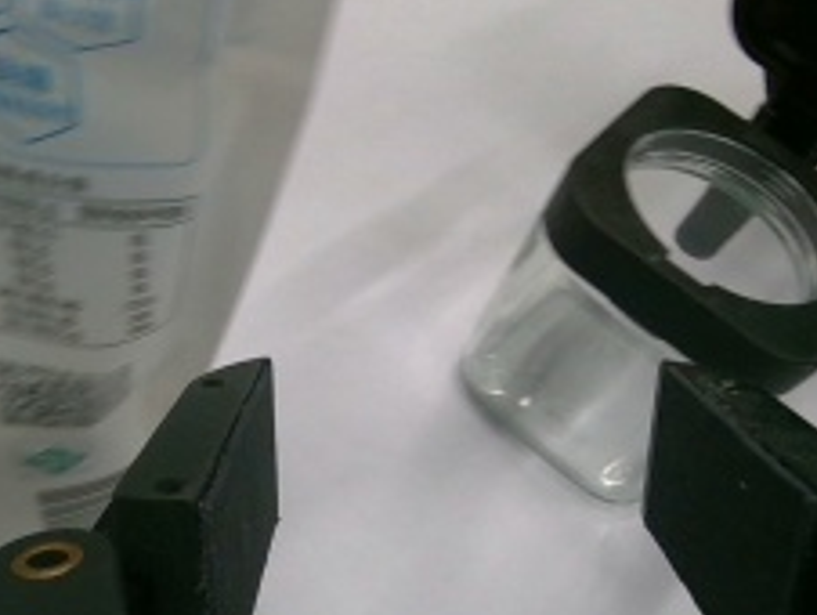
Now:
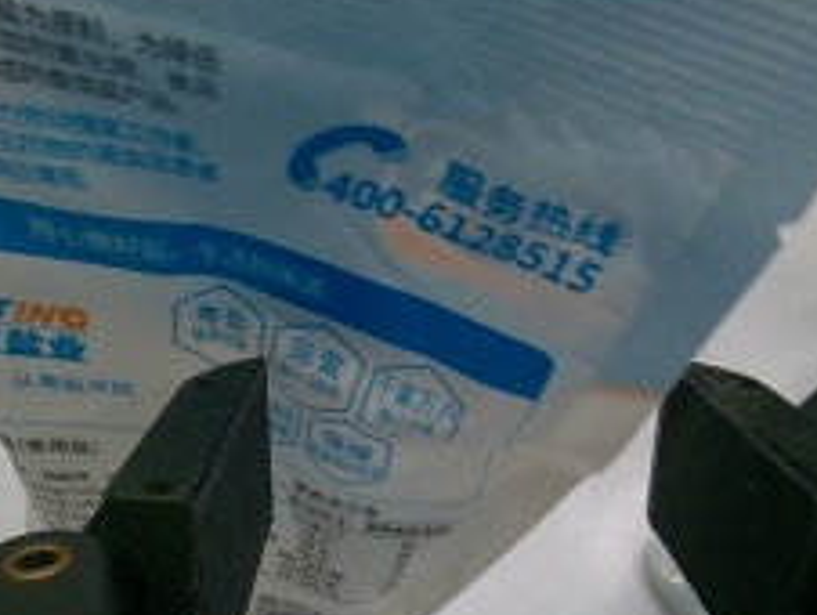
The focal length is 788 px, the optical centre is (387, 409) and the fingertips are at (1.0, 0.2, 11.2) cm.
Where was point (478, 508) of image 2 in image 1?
[211, 168]
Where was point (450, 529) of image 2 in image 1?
[186, 209]
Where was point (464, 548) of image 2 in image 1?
[215, 237]
